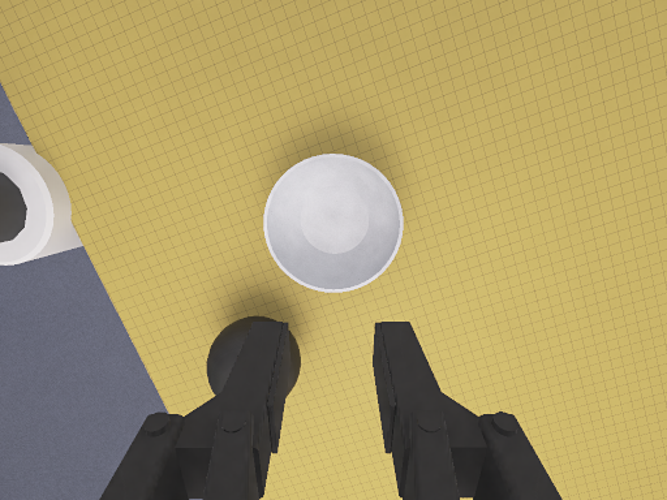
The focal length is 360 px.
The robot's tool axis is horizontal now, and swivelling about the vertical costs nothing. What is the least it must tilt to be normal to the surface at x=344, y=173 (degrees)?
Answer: 39 deg
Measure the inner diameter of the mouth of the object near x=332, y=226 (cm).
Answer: 9 cm
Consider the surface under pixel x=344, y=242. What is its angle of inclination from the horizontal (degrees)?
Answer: 0 deg
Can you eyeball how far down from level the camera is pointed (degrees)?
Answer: 78 deg
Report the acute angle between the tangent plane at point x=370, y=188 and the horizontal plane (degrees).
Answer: 52 deg
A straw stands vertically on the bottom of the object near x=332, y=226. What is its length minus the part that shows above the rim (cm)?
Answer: 3 cm
